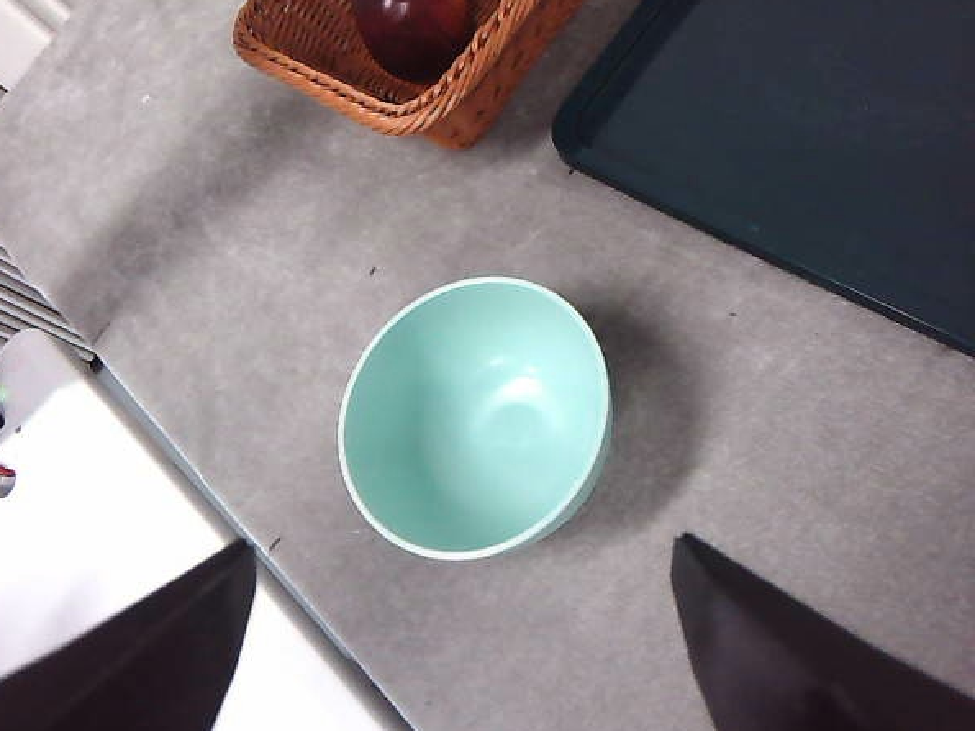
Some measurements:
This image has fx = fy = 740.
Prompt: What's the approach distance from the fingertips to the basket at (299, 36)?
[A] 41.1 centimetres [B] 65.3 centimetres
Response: [A] 41.1 centimetres

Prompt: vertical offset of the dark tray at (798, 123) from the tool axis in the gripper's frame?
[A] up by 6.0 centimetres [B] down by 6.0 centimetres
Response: [A] up by 6.0 centimetres

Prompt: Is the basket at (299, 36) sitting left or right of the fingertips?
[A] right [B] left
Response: [B] left

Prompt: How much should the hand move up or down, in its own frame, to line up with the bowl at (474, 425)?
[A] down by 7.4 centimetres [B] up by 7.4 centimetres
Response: [A] down by 7.4 centimetres

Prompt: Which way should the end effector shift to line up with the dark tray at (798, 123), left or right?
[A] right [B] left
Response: [A] right

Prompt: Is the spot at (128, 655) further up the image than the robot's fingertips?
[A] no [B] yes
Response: [A] no

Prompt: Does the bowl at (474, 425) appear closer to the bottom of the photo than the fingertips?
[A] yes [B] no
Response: [B] no

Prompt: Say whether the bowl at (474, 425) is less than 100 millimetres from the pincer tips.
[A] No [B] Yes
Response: [A] No

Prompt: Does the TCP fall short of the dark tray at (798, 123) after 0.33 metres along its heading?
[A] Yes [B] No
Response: [B] No

